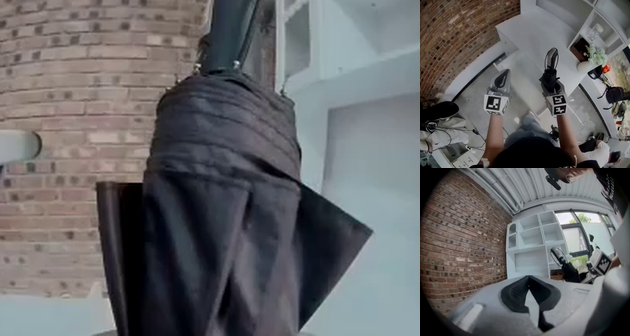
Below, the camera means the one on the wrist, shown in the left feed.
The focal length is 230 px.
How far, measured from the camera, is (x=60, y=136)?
0.848 m

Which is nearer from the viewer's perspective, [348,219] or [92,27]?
[348,219]

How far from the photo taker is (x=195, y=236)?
71 mm

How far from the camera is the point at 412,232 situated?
0.543 meters

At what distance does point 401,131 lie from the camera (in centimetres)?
62.1

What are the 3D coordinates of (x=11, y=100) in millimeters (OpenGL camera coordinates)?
(-783, 303, -795)

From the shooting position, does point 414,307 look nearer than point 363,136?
Yes

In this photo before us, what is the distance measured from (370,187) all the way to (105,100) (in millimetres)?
1019

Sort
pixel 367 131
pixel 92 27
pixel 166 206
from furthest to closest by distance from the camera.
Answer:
pixel 92 27 → pixel 367 131 → pixel 166 206

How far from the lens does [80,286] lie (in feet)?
2.901

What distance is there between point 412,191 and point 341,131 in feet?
1.278

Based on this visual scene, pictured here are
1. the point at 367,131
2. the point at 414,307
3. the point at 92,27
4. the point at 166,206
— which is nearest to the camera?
the point at 166,206

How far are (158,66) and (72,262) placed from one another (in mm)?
881

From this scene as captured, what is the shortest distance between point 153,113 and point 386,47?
84.6 cm

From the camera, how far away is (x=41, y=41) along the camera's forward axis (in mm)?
809

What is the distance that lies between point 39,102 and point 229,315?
1059 millimetres

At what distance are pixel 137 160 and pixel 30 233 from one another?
56.4cm

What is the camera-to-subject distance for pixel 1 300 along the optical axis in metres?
0.794

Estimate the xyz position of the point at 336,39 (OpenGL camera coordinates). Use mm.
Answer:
(365, 391, -632)

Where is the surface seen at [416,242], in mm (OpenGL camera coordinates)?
(594, -187, -522)

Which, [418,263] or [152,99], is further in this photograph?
[152,99]

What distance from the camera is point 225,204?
2.85 inches

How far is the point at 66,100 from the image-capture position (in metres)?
0.847
